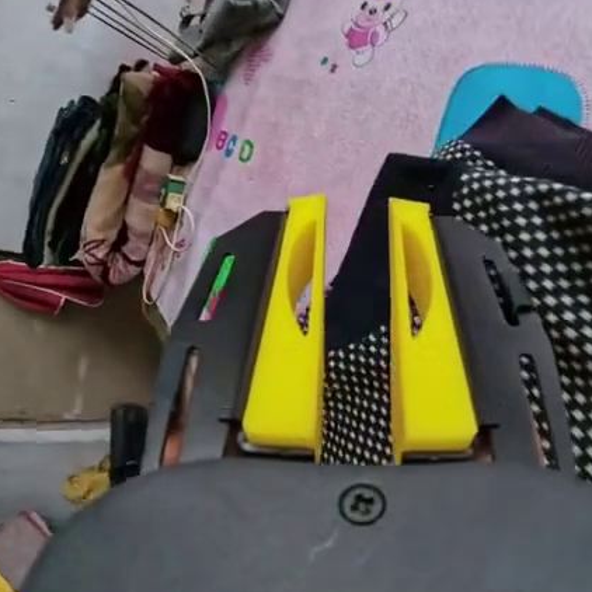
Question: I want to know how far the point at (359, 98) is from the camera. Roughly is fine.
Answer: The camera is 44 centimetres from the point at (359, 98).

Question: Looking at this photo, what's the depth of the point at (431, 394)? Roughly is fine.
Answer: 7 centimetres from the camera.

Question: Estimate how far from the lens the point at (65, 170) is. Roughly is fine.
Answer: Around 87 centimetres.

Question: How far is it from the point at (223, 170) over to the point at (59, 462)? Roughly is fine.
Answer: Straight line: 216 centimetres.

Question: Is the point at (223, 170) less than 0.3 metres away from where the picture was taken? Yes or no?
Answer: No.

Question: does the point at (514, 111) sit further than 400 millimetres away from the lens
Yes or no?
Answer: No.

